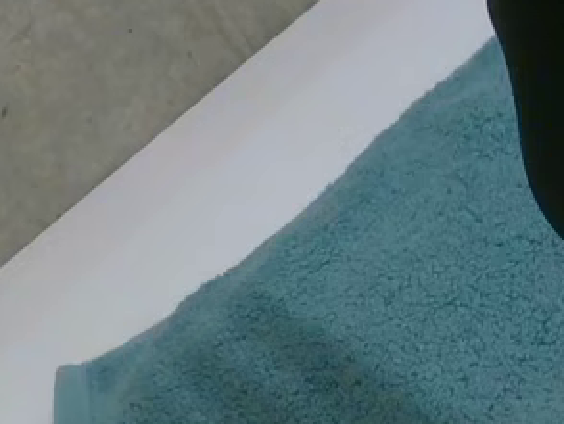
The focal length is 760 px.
Query: Seen from the camera, which is farther off, the surface at x=175, y=248 or the surface at x=290, y=48?
Result: the surface at x=290, y=48
Query: At what distance from the camera does the surface at x=236, y=167 appear, in mm?
Result: 546 mm
Query: please estimate depth for the surface at x=152, y=246
Answer in mm.
Result: 517 mm
Query: How far away does the surface at x=309, y=110 sit from the point where this was shot, in mm?
Result: 555 mm
Query: Depth of the surface at x=156, y=208 from the viewer, in mm?
Result: 557 mm
Query: The surface at x=47, y=252: more than 900 mm from the lens or not? (Y/N)
Result: N
